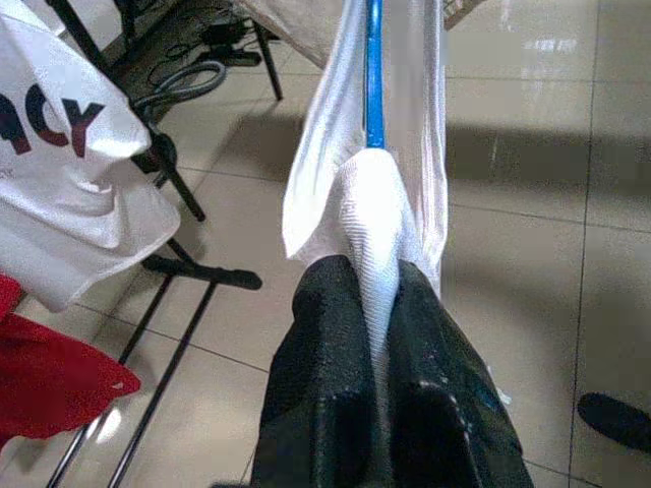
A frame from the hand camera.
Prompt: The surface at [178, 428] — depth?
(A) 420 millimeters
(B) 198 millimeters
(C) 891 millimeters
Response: (C) 891 millimeters

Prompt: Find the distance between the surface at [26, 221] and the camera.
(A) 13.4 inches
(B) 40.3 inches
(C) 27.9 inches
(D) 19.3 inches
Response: (C) 27.9 inches

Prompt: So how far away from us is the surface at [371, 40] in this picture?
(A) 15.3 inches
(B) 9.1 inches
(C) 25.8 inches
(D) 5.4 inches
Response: (D) 5.4 inches

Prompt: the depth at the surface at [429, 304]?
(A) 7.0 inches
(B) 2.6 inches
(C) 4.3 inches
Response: (B) 2.6 inches

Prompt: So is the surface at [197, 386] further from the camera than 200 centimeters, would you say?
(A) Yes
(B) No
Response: (B) No

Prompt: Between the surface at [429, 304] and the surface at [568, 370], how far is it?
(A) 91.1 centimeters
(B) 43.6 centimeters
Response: (A) 91.1 centimeters

